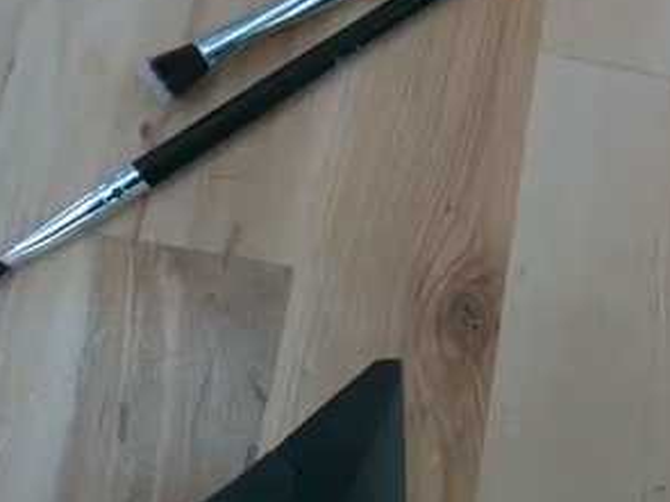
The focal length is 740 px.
Can you tell how far point (627,453) is from the camera? -> 5.6 in from the camera.
what depth is point (471,296) at -> The depth is 6.0 in.
Find the distance between point (348,110) and the camera. -> About 6.4 in from the camera.
How much distance separates the camera from point (17,221)? -> That's 6.4 in.
In this picture, how far from the camera is point (339,248)? -> That's 6.2 in.
Tell me the distance from the camera to point (403,212). -> Maybe 6.2 in.
